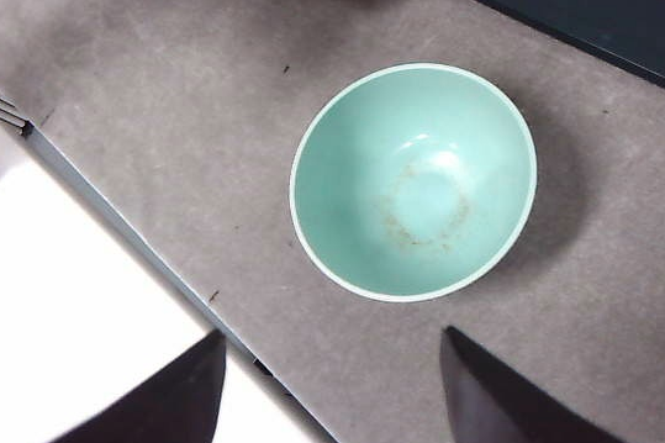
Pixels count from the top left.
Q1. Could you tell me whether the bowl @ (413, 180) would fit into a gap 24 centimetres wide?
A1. yes

